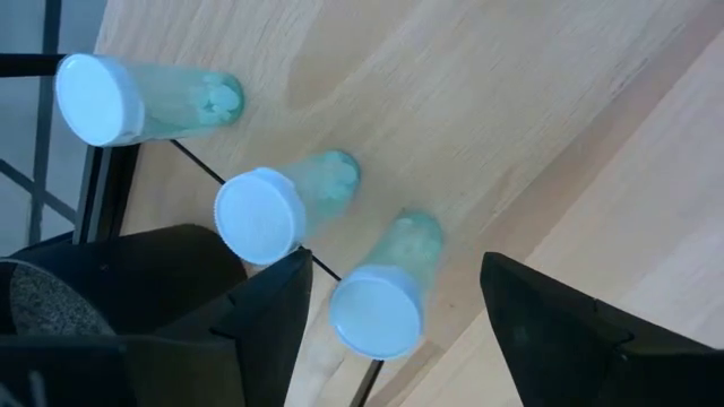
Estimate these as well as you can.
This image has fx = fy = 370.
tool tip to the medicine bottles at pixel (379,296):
1.7 cm
